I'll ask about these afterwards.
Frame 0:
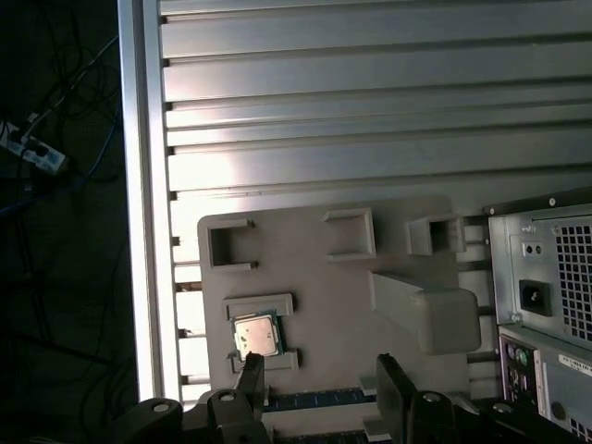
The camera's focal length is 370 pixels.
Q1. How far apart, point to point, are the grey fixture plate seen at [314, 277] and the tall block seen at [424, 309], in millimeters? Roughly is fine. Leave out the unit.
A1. 143

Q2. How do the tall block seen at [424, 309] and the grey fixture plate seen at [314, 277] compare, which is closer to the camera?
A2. tall block

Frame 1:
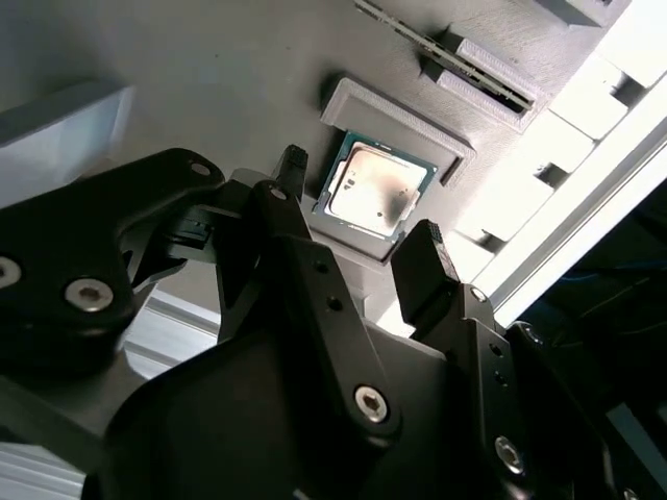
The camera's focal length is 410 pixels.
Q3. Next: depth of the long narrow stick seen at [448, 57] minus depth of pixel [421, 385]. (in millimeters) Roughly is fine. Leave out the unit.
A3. 35

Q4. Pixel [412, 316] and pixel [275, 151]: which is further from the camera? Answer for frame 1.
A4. pixel [275, 151]

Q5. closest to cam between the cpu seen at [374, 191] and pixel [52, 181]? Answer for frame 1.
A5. pixel [52, 181]

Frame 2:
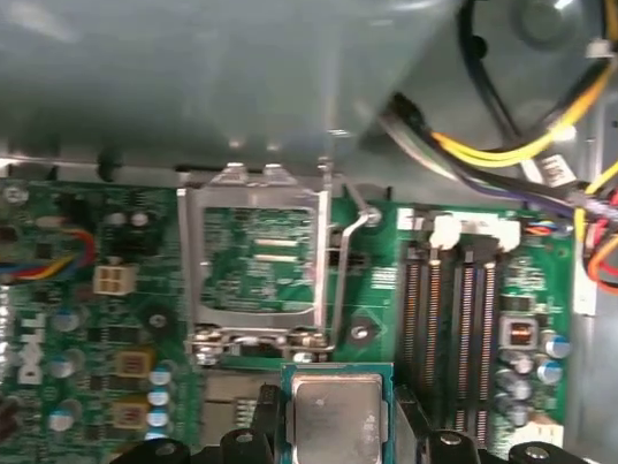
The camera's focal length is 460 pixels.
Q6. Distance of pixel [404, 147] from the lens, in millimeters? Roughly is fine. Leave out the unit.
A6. 166

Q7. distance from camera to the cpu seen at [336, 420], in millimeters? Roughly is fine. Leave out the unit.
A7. 153

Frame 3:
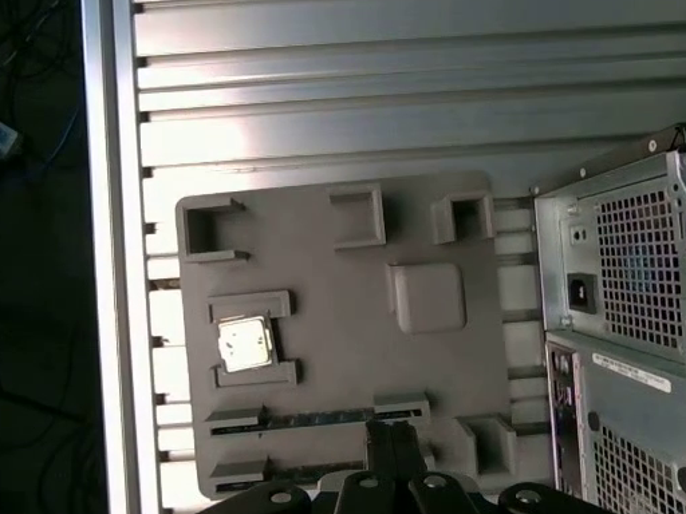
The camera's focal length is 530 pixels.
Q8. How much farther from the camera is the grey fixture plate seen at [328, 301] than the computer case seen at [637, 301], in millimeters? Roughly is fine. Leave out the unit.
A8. 96

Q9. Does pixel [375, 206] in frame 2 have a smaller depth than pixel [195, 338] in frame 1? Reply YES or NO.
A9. YES

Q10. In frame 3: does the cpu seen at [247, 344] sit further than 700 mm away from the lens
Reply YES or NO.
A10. NO

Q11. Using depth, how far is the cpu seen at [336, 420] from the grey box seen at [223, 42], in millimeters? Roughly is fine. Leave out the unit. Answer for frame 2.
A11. 132

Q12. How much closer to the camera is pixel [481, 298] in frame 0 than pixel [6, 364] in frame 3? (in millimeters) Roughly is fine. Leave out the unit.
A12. 879

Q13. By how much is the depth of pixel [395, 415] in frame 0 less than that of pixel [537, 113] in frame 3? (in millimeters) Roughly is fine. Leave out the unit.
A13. 254

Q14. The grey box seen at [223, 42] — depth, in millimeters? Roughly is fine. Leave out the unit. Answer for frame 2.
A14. 56

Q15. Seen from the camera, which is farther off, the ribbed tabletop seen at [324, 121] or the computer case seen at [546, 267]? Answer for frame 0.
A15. ribbed tabletop

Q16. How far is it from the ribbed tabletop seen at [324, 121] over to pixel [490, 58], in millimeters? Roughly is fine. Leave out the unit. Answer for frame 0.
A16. 161

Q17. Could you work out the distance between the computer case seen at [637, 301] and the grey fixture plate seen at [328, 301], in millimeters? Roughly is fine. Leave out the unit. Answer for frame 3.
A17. 187

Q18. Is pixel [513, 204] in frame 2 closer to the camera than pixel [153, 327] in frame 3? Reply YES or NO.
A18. YES

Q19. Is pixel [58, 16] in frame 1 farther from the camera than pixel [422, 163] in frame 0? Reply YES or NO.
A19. NO

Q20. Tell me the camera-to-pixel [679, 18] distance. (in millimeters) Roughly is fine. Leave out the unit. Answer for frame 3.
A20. 369

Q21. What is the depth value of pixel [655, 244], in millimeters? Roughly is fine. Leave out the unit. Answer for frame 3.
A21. 245

